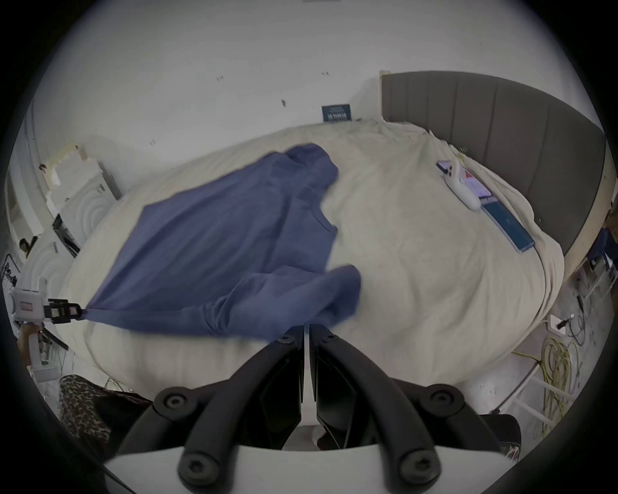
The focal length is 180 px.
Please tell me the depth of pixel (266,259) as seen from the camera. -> 0.251 m
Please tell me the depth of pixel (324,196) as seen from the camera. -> 0.347 m
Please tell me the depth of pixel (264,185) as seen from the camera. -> 0.398 m
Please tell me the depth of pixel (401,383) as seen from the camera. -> 0.055 m
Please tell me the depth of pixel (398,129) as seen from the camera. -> 0.601 m
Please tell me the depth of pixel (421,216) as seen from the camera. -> 0.271 m
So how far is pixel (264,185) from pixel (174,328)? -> 0.338 m
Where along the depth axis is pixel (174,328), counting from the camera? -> 0.186 m
